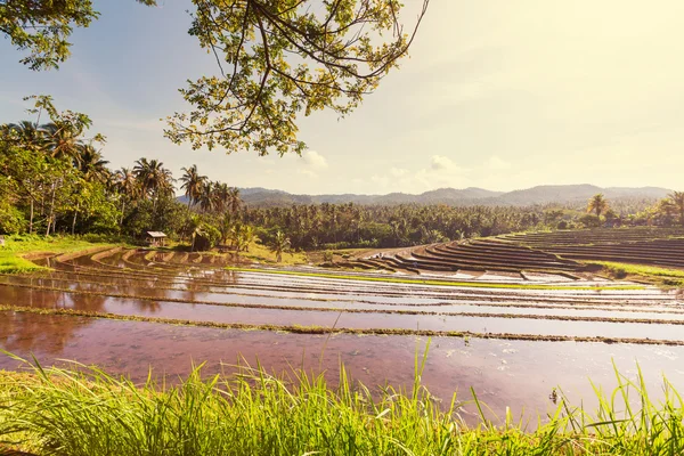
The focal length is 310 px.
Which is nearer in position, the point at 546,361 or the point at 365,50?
the point at 365,50

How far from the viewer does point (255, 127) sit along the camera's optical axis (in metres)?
5.66

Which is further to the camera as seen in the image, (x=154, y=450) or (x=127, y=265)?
(x=127, y=265)

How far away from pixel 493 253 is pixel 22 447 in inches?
2508

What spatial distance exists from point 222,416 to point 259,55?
521cm

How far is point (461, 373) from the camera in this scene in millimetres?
11625

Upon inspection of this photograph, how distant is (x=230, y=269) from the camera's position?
38.3m

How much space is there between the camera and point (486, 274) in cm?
4816

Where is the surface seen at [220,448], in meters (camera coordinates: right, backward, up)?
(-0.81, -2.08, -1.47)

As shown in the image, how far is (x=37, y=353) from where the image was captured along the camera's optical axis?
10.6 meters

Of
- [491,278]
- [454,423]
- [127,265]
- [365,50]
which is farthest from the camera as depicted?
[491,278]

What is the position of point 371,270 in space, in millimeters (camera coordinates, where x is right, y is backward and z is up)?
(4844, -52031, -7123)

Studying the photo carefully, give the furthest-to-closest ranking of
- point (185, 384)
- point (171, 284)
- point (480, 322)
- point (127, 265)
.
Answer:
1. point (127, 265)
2. point (171, 284)
3. point (480, 322)
4. point (185, 384)

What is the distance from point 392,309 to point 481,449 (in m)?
20.1

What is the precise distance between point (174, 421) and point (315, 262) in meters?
59.0

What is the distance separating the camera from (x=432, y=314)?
20.9 metres

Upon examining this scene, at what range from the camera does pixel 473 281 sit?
132 feet

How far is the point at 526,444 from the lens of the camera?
2.11m

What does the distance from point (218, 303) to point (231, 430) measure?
1932 cm

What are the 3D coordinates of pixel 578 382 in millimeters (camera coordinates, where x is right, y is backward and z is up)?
(8889, -11734, -5805)

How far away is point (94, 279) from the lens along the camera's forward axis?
934 inches

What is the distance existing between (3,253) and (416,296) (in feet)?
115

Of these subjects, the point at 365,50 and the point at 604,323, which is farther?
the point at 604,323
